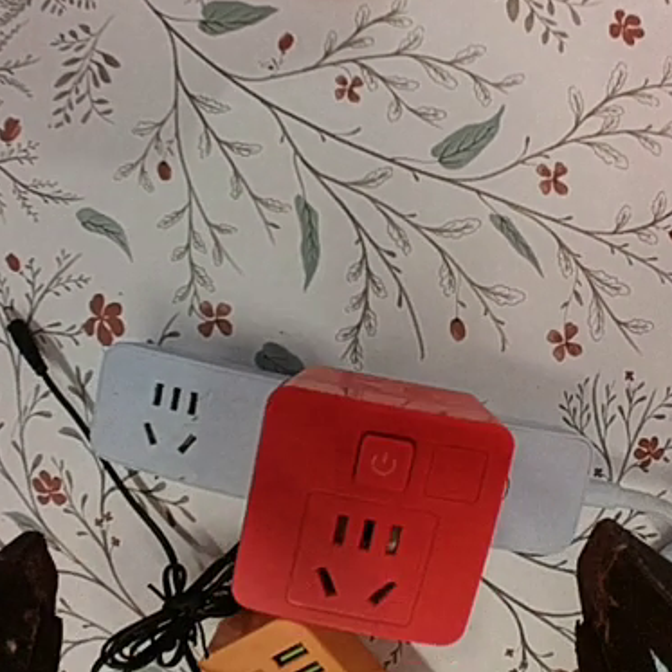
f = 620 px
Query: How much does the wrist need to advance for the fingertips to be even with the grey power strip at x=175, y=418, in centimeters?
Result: 9.6 cm
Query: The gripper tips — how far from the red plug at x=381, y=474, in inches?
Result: 1.6 in
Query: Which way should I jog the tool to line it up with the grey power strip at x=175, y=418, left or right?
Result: Left
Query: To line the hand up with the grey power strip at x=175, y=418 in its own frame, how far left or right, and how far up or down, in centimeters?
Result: 4.6 cm to the left, 4.8 cm down
